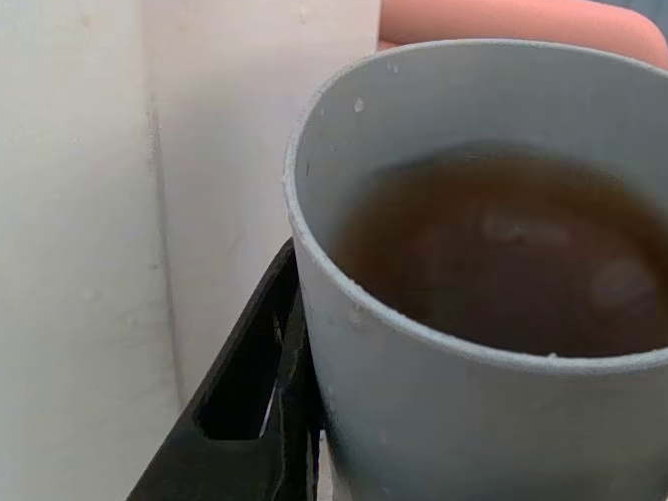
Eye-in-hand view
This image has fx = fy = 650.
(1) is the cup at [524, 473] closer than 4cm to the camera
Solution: No.
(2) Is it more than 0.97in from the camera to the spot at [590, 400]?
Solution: Yes.
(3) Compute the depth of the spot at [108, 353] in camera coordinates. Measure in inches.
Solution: Estimated at 5.3in.
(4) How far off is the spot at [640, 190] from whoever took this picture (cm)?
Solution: That's 10.4cm.
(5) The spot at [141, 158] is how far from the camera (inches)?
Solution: Maybe 4.8in.
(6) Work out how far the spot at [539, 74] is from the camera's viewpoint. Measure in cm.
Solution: Close to 10.7cm.
